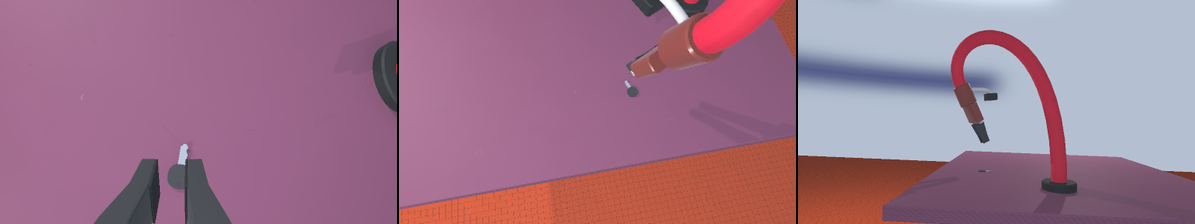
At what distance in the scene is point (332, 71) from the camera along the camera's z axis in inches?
10.05

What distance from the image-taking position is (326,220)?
23.0 centimetres

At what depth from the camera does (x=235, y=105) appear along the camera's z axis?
0.794ft

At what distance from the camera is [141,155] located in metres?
0.229

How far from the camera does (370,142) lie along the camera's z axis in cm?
24.6

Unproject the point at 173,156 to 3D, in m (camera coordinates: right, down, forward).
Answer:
(-0.023, 0.041, 0.231)

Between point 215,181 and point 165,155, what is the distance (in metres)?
0.053

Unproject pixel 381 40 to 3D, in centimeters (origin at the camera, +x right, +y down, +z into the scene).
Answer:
(24.1, -9.6, 26.9)

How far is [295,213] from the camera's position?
0.229m

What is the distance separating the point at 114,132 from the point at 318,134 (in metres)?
0.203

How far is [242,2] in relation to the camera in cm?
26.0

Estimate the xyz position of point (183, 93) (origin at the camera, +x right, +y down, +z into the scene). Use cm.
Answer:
(-1.4, -1.8, 24.1)

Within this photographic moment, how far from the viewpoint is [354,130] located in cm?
24.7

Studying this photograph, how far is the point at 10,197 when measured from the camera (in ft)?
0.695
